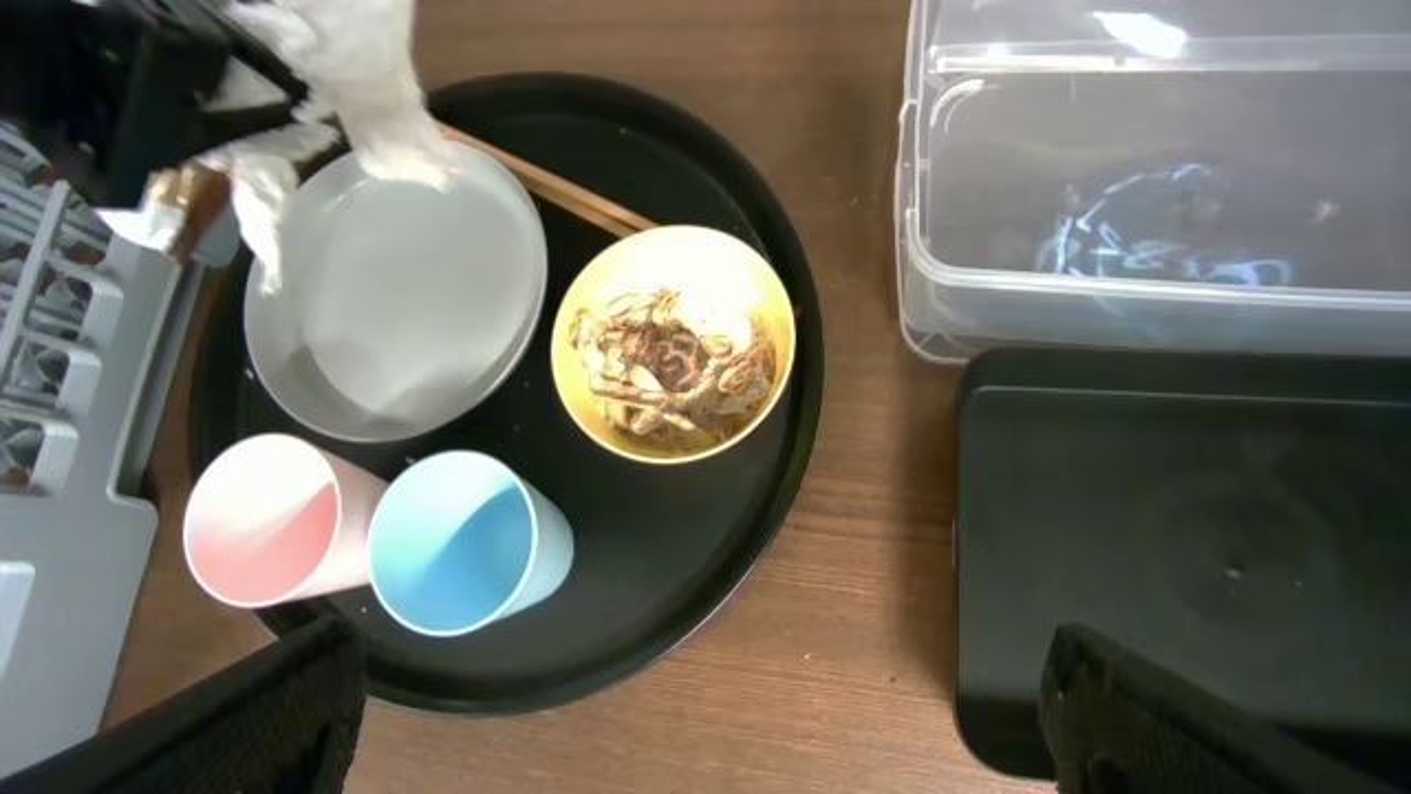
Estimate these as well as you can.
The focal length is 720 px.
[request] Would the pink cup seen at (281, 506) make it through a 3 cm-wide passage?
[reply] nope
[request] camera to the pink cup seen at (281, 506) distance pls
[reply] 34.7 cm
